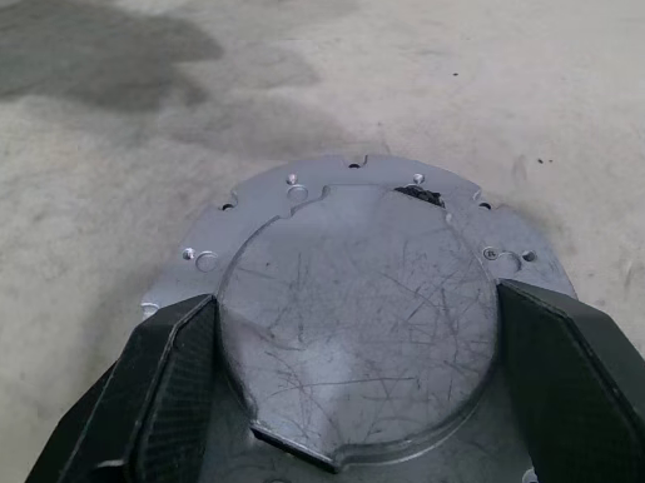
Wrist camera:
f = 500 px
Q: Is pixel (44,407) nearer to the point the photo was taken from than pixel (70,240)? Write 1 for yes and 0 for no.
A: 1
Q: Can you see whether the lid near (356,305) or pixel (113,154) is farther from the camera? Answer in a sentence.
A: That would be pixel (113,154).
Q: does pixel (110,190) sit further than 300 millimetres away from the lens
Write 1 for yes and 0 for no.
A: 0
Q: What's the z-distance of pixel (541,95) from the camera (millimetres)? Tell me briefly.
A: Depth: 174 millimetres.
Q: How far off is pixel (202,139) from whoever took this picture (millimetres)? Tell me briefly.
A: Somewhere near 163 millimetres.
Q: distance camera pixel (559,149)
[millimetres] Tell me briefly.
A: Roughly 160 millimetres.
